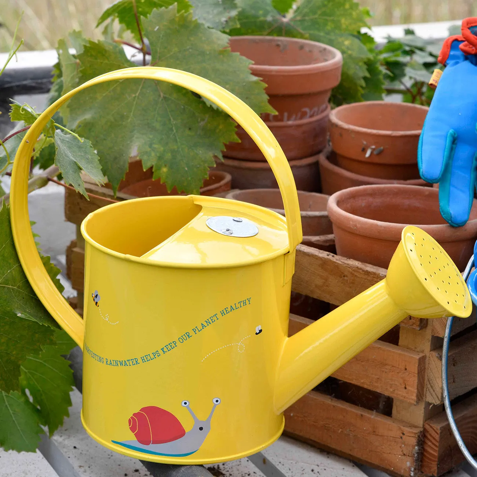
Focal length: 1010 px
1. How wide should I open the fingers to get around the empty clay pot seen at (292, 73) (cm)? Roughly is fine.
10 cm
2. Okay, and how long is the watering can lid seen at (191, 234) (cm)? Roughly is fine.
14 cm
3. What's the camera depth reading for the terracotta pot seen at (350, 178) (cm)? Roughly is fine.
90 cm
4. The watering can lid seen at (191, 234) or the empty clay pot seen at (292, 73), which one's closer?
the watering can lid
